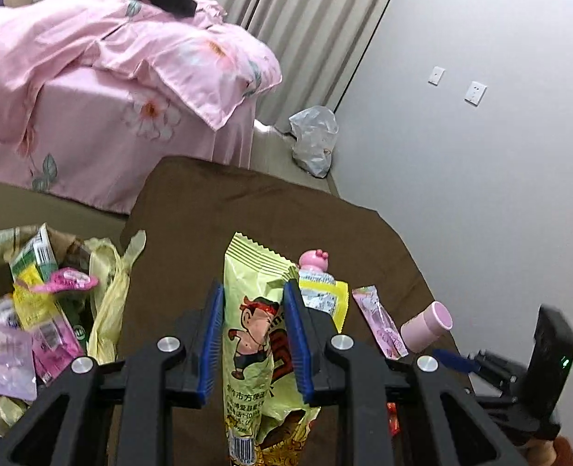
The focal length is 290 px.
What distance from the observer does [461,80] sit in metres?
0.862

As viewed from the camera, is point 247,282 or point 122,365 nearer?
point 122,365

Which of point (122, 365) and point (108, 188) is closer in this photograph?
point (122, 365)

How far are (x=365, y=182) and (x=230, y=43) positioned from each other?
3.852 feet

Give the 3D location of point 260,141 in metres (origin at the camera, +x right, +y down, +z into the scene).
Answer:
(-0.178, -0.652, 1.953)

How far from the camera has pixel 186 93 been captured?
1.213ft

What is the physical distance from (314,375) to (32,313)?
26.6 cm

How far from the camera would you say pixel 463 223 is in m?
0.802

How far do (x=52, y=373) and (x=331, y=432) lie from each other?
26.8cm

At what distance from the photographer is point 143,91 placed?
39.8 cm

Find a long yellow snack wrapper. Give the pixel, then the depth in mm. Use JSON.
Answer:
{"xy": [254, 343], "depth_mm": 109}

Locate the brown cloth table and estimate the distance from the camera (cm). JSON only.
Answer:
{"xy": [180, 213], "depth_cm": 32.7}

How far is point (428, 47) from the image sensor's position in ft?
3.536

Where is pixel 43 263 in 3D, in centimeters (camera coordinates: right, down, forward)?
(-24.1, 3.5, 20.8)

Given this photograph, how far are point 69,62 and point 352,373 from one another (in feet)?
2.048

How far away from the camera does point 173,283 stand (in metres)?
0.257

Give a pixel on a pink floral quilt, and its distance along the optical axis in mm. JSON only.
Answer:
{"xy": [69, 65], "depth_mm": 356}

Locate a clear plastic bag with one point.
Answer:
(312,139)

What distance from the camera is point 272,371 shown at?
0.375 feet

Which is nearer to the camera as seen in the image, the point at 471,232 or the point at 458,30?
the point at 471,232

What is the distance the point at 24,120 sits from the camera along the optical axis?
1.100 ft
